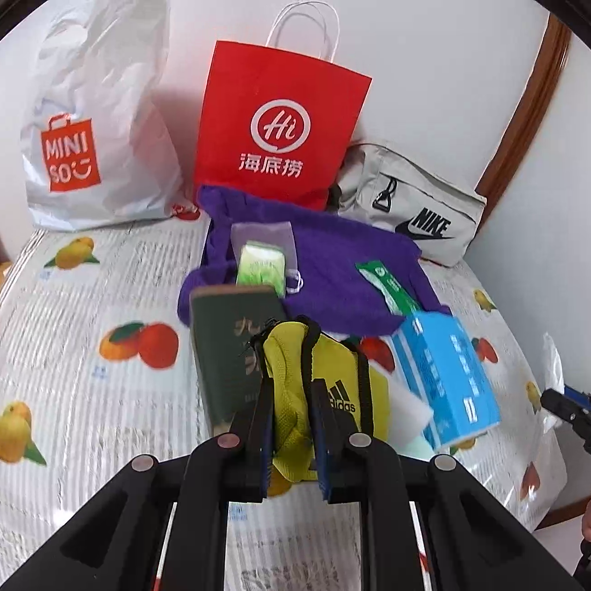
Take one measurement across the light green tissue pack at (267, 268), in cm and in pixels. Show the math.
Real span ≈ 5.4 cm
Endpoints: (238, 261), (284, 273)
Apparent span = √((284 - 238)² + (273 - 261)²) = 48 px
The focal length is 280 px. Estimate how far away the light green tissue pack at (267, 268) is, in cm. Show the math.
Distance from the camera = focal length × real span / apparent span = 280 × 5.4 / 48 = 31.5 cm
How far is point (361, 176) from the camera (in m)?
0.44
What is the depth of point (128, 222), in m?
0.35
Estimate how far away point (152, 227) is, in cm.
35.6
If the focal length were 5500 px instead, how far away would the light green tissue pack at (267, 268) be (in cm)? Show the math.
Distance from the camera = focal length × real span / apparent span = 5500 × 5.4 / 48 = 618.8 cm
